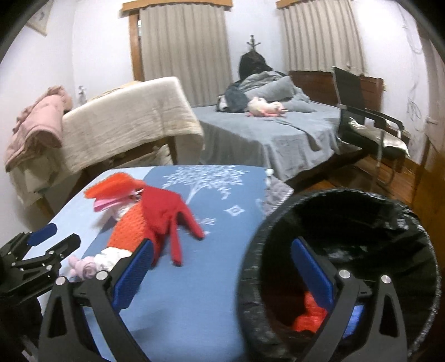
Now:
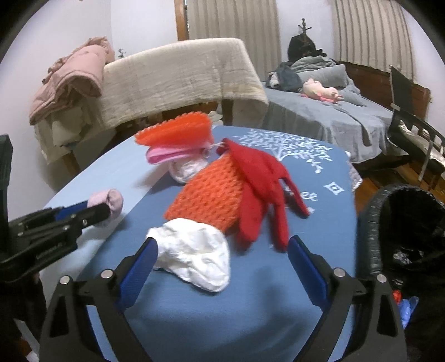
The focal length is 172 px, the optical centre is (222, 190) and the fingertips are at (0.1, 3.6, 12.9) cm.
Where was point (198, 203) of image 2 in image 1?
[122, 237]
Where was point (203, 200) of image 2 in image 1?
[124, 235]
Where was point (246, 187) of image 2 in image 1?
[146, 224]
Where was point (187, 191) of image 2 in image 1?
[116, 230]
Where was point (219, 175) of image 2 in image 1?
[133, 217]
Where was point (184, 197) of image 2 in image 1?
[115, 233]
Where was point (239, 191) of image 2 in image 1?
[144, 227]
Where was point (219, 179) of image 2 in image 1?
[133, 219]
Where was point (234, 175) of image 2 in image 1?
[142, 216]
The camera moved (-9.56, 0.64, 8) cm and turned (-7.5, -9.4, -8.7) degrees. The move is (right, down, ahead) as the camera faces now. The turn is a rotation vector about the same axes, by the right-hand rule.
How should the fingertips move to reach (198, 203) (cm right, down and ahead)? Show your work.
Match in image 1: (122, 237)
Lens distortion: too large to triangulate
Estimated depth ≈ 16.9 cm
Right of the camera = (x − centre x) × depth / focal length = (198 − 222) × 16.9 / 172 = -2.4 cm
Down from the camera = (y − centre y) × depth / focal length = (203 − 190) × 16.9 / 172 = 1.3 cm
Offset = (right, down, depth) − fingertips = (-2.4, 1.3, 16.9) − (0.1, 3.6, 12.9) = (-2.5, -2.3, 4.0) cm
Between the fingers? no
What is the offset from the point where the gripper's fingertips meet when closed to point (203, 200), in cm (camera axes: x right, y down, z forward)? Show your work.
Match in image 1: (124, 235)
Lens distortion: too large to triangulate
Estimated depth ≈ 16.9 cm
Right of the camera = (x − centre x) × depth / focal length = (203 − 222) × 16.9 / 172 = -1.9 cm
Down from the camera = (y − centre y) × depth / focal length = (200 − 190) × 16.9 / 172 = 1.0 cm
Offset = (right, down, depth) − fingertips = (-1.9, 1.0, 16.9) − (0.1, 3.6, 12.9) = (-2.0, -2.6, 4.0) cm
Between the fingers? no
